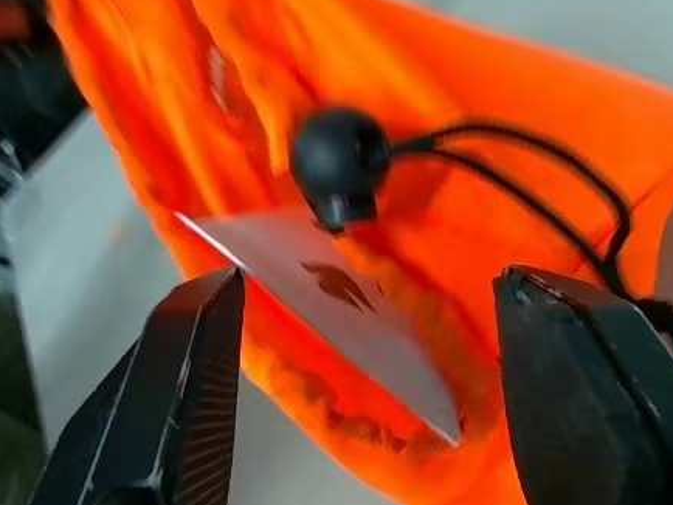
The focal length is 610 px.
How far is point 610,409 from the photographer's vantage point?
6.6 cm

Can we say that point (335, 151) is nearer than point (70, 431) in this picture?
No

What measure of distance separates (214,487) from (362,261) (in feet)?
0.300

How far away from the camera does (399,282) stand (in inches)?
6.36

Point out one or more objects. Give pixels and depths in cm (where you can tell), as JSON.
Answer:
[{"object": "white tube", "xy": [320, 293]}, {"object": "round bead", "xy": [341, 158], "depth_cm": 12.6}]

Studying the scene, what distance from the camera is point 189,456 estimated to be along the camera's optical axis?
0.213 ft

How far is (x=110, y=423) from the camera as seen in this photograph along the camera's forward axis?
6.4 centimetres

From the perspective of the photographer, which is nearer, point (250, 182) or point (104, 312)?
point (250, 182)

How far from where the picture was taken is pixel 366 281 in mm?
156

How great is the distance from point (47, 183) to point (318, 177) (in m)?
0.570

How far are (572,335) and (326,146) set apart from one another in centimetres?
6.8

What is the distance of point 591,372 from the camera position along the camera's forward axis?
6.9cm

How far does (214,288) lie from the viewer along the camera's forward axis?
0.283 ft

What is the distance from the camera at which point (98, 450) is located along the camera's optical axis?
62 millimetres

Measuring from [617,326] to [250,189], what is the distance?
103 millimetres

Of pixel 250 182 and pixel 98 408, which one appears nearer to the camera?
pixel 98 408

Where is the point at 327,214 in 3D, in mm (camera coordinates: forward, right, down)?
(131, -2, -8)

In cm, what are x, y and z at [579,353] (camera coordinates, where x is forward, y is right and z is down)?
(7.2, 2.8, 1.2)
